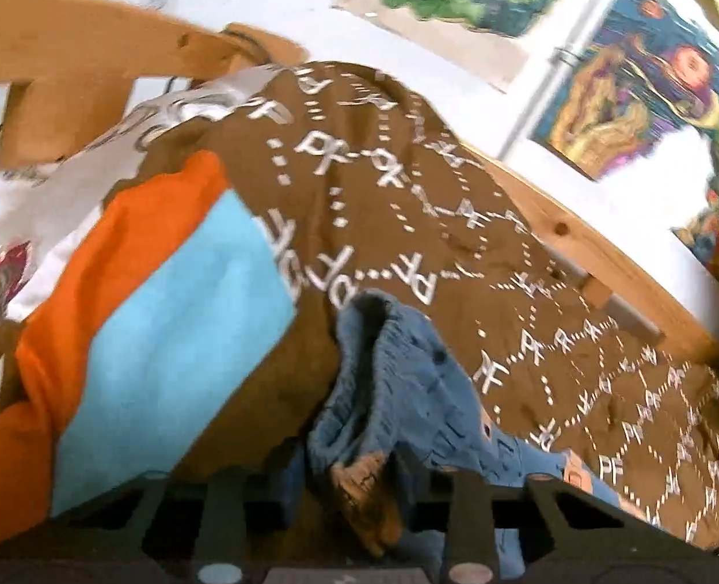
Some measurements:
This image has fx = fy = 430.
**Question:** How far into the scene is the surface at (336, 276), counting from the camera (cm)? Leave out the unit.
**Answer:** 19.8

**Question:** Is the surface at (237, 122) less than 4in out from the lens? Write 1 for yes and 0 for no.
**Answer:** 0

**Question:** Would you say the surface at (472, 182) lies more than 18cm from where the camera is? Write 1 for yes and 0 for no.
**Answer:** 1

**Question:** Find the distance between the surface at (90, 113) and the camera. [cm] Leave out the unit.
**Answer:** 23.5

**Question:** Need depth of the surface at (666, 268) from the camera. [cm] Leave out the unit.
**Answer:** 58.0

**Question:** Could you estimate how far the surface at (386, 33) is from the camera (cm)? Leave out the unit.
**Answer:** 48.8

